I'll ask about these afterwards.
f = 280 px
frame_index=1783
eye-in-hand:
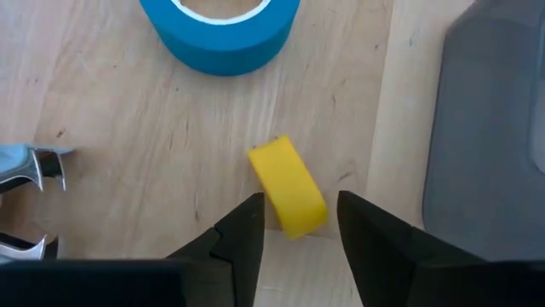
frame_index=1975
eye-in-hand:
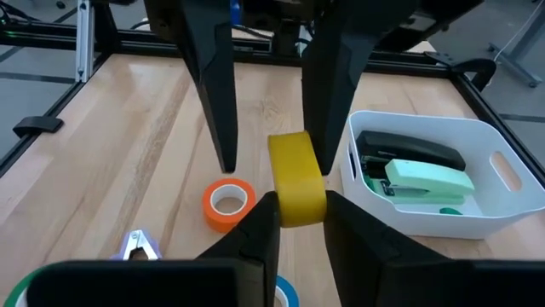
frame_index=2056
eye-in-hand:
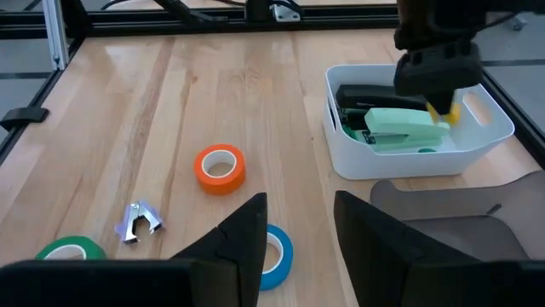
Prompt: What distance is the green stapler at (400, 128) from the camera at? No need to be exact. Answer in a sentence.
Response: The range from the camera to the green stapler at (400, 128) is 346 mm.

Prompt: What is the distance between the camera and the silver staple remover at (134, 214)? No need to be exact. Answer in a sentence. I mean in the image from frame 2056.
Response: The camera is separated from the silver staple remover at (134, 214) by 303 mm.

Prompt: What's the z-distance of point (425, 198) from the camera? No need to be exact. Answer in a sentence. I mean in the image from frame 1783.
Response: The distance from the camera to point (425, 198) is 120 mm.

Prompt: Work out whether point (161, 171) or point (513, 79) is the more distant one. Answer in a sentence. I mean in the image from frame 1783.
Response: Of point (161, 171) and point (513, 79), the more distant from the viewpoint is point (161, 171).

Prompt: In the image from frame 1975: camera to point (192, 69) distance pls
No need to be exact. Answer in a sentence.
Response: Point (192, 69) appears at a camera distance of 103 mm.

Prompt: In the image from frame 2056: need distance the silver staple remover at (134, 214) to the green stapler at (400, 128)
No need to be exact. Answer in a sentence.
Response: The real-world distance between the silver staple remover at (134, 214) and the green stapler at (400, 128) is approximately 331 mm.

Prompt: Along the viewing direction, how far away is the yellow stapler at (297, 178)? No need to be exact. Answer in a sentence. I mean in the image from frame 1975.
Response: From the lens, the yellow stapler at (297, 178) is about 100 mm away.

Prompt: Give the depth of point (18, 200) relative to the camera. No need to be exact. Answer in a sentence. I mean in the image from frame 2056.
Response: From the lens, point (18, 200) is about 328 mm away.

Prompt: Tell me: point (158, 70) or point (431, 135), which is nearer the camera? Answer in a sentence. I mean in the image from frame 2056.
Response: Of point (158, 70) and point (431, 135), nearest the camera position is point (431, 135).

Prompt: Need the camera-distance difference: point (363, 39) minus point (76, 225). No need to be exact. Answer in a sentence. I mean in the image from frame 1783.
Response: Point (363, 39) sits deeper in the scene than point (76, 225), by 26 mm.

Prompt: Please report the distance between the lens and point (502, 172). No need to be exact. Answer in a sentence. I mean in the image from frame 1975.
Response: Judging by eye, point (502, 172) is 368 mm from the camera.

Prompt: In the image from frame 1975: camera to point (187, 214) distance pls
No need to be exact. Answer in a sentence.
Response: Relative to the camera, point (187, 214) sits at a depth of 328 mm.

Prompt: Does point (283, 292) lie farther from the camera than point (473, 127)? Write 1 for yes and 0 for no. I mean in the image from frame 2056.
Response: 0

